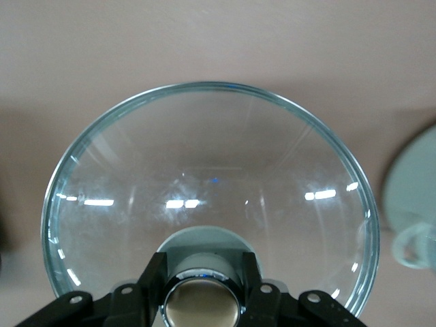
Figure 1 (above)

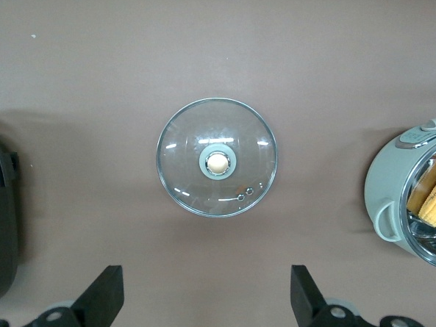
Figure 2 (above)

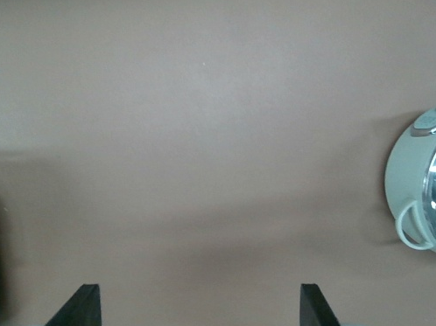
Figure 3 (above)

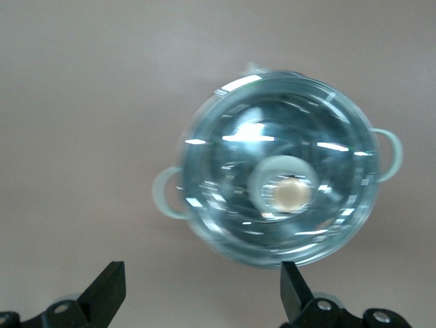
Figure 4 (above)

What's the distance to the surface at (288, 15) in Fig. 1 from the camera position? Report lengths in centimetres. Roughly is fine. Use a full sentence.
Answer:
The camera is 34 cm from the surface at (288, 15) in Fig. 1.
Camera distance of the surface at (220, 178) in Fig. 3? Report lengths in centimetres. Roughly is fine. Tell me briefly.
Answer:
That's 59 cm.
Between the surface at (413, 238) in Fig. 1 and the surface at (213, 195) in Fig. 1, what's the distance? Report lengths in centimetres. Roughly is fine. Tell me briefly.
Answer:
Roughly 29 cm in a straight line.
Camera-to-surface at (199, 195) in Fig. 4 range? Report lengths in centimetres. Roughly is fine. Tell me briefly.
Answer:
The depth is 35 cm.
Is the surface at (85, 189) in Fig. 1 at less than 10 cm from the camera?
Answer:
no
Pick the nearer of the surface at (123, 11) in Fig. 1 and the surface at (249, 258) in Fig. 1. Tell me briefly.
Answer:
Closer: the surface at (249, 258) in Fig. 1
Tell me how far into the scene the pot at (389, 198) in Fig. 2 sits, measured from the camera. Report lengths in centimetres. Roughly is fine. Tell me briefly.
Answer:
Somewhere near 47 cm.
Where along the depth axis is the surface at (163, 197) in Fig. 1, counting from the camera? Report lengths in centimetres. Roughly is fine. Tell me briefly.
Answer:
Close to 23 cm.
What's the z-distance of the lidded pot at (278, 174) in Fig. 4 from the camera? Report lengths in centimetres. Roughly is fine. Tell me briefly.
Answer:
It's roughly 29 cm from the lens.
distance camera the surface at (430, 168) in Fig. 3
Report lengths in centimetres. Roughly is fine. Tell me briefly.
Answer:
Estimated at 44 cm.
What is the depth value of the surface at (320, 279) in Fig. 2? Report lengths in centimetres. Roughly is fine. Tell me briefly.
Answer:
Approximately 60 cm.
